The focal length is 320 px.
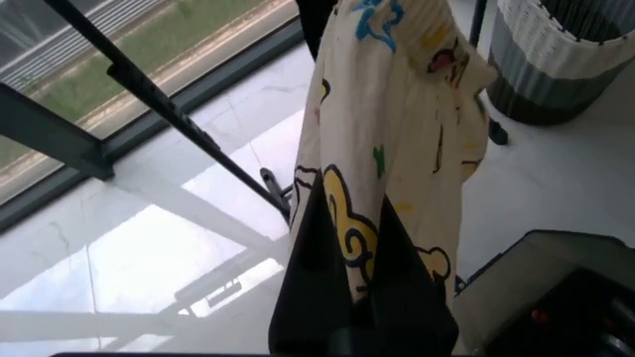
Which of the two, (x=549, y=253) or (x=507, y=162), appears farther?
(x=507, y=162)

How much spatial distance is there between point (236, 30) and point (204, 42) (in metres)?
0.144

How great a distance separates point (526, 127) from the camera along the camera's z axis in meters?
1.047

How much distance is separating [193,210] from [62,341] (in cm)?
65.0

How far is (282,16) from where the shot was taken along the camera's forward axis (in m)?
1.436

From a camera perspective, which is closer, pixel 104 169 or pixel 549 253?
pixel 549 253

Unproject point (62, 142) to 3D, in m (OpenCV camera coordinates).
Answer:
(-0.982, -0.148, 1.250)

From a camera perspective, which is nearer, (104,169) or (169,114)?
(169,114)

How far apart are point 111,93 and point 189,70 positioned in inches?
12.82

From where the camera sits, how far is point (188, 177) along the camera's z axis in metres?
1.326

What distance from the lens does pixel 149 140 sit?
146.2 cm

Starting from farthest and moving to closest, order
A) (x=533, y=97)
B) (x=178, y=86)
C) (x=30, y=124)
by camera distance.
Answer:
(x=178, y=86), (x=30, y=124), (x=533, y=97)

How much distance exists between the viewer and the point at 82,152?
132.9cm

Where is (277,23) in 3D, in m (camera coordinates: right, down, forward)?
(-0.170, -0.703, 1.446)

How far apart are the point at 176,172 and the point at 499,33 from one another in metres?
1.241

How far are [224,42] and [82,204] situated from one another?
0.941 m

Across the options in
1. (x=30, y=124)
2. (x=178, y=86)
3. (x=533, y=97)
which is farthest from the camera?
(x=178, y=86)

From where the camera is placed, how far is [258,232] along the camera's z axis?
3.772 ft

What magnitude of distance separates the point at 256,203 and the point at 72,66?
0.850m

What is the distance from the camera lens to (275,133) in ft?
4.259

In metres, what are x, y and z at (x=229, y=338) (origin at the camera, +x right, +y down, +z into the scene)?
(-0.271, 0.502, 1.026)

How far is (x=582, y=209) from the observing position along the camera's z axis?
921 millimetres

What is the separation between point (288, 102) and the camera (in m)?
1.342
